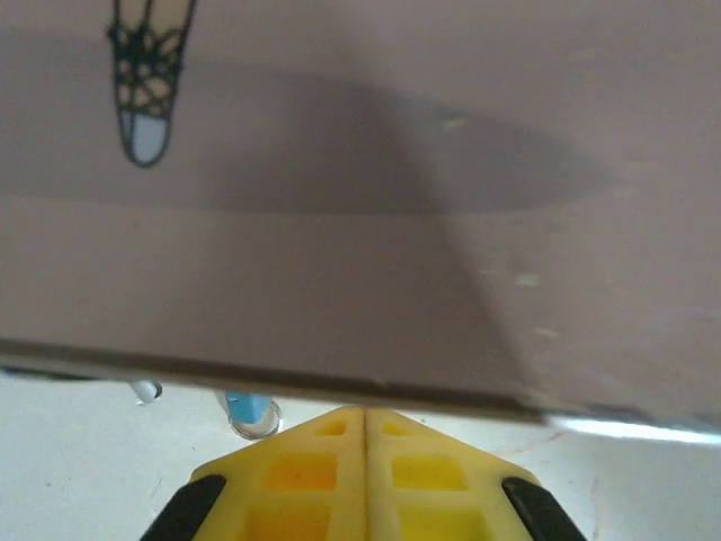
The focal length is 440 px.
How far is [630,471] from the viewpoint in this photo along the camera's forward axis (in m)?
0.13

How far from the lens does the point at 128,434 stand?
0.427 feet

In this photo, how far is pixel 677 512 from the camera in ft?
0.43

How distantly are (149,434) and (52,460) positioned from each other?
31 mm

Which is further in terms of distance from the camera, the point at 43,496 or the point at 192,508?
the point at 43,496

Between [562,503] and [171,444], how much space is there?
0.12 m

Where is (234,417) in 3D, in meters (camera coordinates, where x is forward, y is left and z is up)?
(0.128, 0.036, -0.043)

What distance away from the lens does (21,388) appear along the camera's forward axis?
5.07 inches

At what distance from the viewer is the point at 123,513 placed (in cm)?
13.4

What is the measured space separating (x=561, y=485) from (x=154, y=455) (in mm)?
121

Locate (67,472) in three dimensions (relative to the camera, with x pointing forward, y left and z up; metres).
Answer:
(0.132, 0.088, -0.061)

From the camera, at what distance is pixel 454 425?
127 millimetres

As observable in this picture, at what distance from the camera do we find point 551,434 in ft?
0.42

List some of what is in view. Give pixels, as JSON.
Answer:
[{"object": "tiny blue padlock", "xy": [249, 407]}]

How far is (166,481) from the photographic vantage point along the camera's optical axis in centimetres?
13.2

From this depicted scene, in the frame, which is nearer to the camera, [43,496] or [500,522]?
[500,522]
